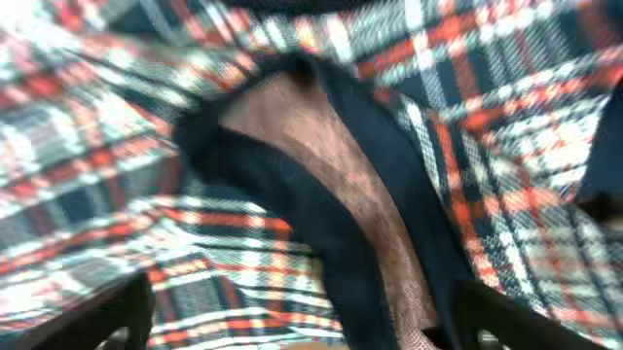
Query: In this picture, the plaid cloth at (x=494, y=72) is left of the gripper or right?
Result: right
Query: As seen by the hand camera, should the hand move up or down to line up on the plaid cloth at (x=494, y=72)?
Result: up
Query: If the end effector travels 0.03m straight along where it's pointed, does it stop short of the plaid cloth at (x=494, y=72)? True or false?
Result: true
